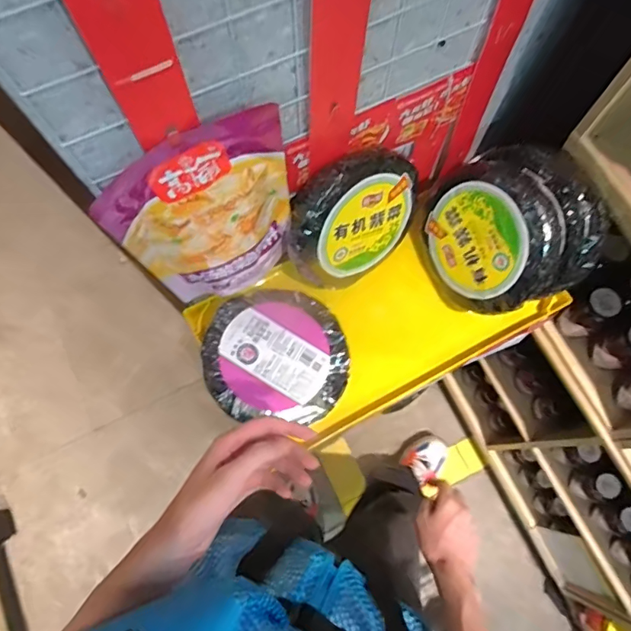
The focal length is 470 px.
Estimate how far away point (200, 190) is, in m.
0.519
